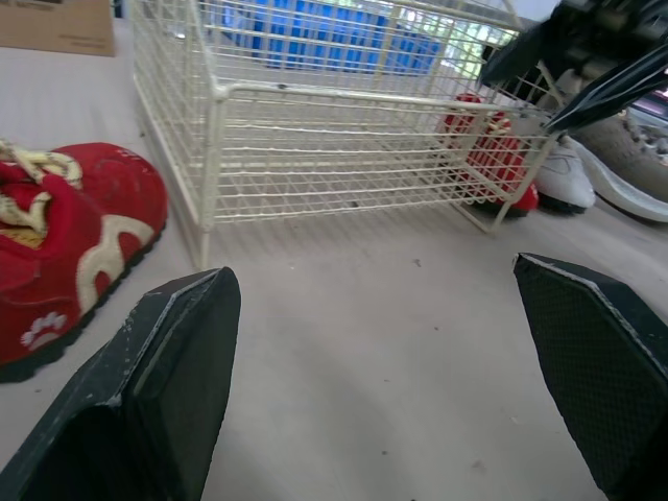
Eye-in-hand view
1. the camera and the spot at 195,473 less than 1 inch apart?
no
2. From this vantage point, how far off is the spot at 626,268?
Roughly 14.0 inches.
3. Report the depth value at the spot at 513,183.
13.4 inches.
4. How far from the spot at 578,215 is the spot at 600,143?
4.4 inches or so.
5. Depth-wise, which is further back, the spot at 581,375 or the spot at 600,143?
That would be the spot at 600,143.
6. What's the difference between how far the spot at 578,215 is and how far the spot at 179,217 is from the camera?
About 6.5 inches.
